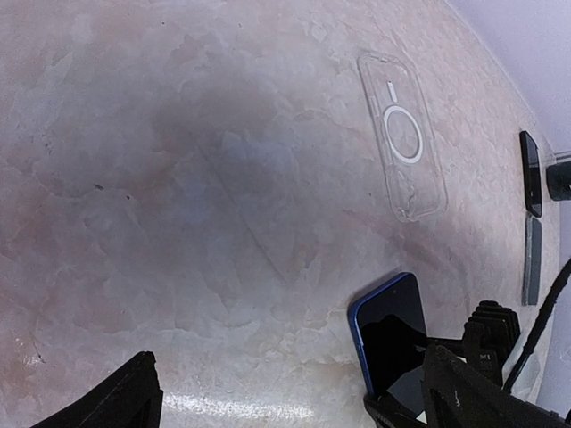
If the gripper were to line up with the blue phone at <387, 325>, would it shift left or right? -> right
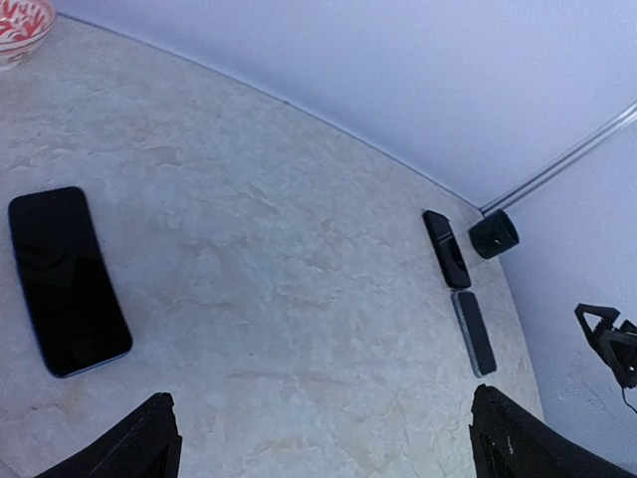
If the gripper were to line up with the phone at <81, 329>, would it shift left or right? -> left
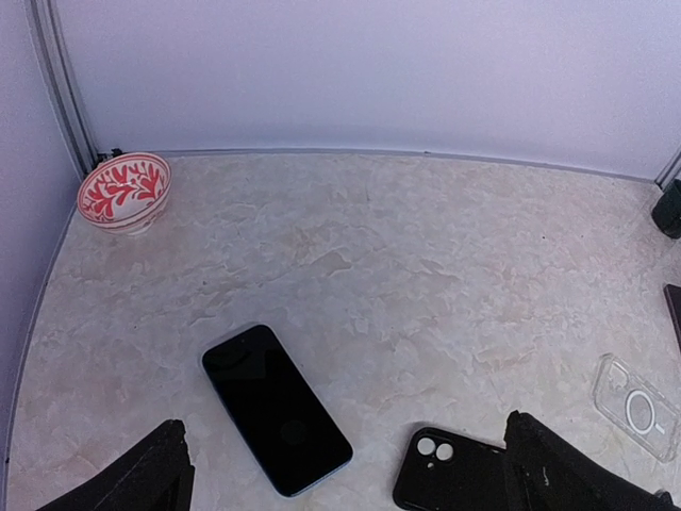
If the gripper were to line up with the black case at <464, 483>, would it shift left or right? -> right
